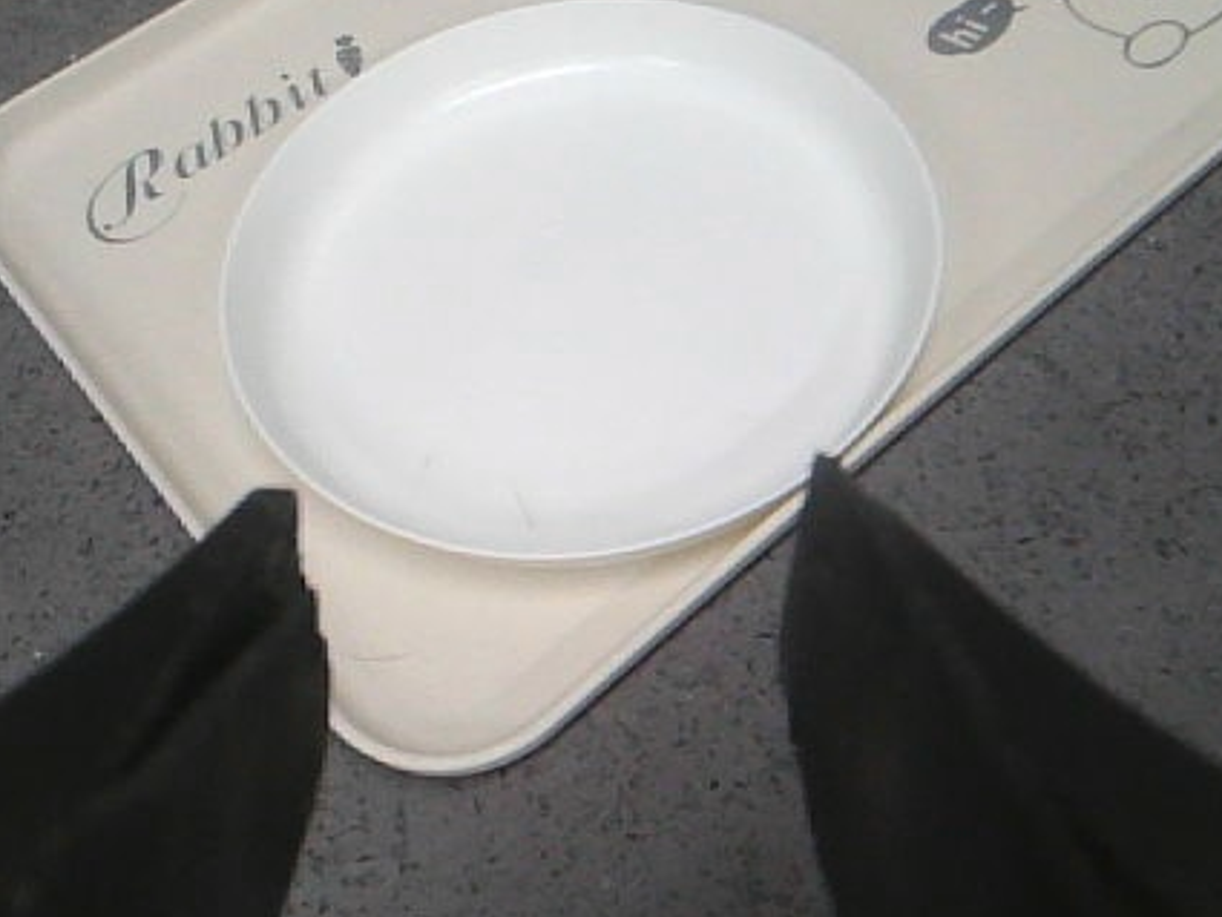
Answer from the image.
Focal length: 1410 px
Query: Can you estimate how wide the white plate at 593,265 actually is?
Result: 182 mm.
